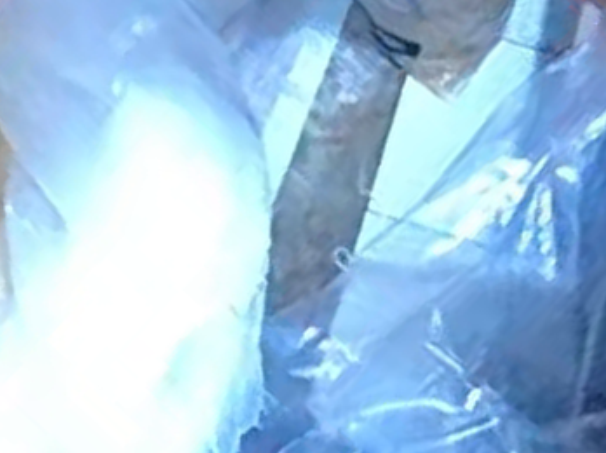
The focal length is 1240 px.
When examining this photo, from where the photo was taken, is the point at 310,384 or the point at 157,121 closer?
the point at 157,121

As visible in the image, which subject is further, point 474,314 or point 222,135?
point 474,314

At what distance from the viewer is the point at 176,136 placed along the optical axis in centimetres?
46.2

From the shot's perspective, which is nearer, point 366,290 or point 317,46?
point 366,290

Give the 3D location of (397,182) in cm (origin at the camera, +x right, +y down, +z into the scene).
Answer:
(8.0, -3.7, 106.1)

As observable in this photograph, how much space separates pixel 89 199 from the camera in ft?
1.536

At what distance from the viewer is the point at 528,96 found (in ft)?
2.108

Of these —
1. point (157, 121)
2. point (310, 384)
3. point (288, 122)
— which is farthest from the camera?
point (288, 122)

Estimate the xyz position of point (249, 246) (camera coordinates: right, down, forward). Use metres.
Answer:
(-0.020, 0.008, 0.471)

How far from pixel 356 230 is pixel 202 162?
1.909 feet

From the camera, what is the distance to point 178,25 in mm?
464

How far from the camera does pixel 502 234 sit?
0.644 meters

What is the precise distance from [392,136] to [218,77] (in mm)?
613

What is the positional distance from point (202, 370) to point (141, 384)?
0.024 metres

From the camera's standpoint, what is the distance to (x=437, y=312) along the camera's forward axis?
0.610m

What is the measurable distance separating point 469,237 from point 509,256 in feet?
0.075

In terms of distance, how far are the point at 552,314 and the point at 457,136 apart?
1.582ft

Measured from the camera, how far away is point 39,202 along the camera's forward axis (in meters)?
0.474

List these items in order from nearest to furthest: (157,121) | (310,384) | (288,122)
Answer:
(157,121), (310,384), (288,122)

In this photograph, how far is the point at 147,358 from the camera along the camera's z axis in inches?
18.51

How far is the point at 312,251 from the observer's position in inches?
40.16

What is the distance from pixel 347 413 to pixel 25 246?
0.642ft

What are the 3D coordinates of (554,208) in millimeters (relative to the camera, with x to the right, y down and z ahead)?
(126, -9, 637)
